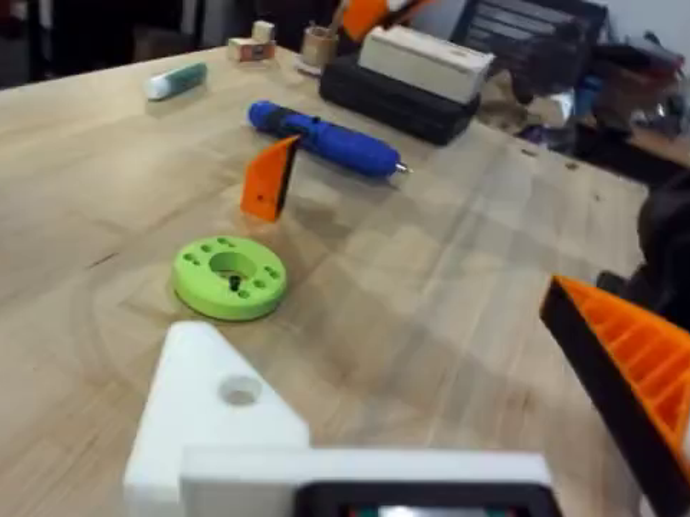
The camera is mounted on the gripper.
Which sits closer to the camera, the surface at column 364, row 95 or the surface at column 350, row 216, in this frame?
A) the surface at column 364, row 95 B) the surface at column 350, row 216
B)
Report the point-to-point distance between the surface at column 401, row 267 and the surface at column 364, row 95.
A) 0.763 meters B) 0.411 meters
B)
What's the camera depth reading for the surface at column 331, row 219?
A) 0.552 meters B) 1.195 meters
A)
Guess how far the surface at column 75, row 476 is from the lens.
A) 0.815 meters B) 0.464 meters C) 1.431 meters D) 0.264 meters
D)
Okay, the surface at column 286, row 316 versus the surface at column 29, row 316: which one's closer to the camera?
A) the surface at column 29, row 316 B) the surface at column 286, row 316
A)
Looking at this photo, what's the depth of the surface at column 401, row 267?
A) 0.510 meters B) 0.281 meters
A)
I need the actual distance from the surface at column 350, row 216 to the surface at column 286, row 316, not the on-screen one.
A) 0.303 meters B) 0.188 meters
B)
